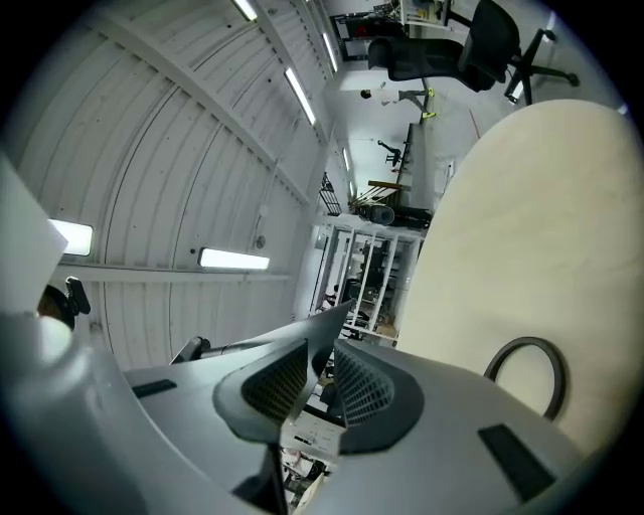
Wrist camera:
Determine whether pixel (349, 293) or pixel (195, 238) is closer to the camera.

pixel (195, 238)

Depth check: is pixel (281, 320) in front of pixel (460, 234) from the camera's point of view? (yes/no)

no

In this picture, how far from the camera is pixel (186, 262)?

approximately 4.9ft

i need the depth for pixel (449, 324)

approximately 1.1ft

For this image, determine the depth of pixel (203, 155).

approximately 4.3ft

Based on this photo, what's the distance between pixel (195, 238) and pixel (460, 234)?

approximately 7.4ft

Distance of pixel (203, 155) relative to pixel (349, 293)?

approximately 10.6ft

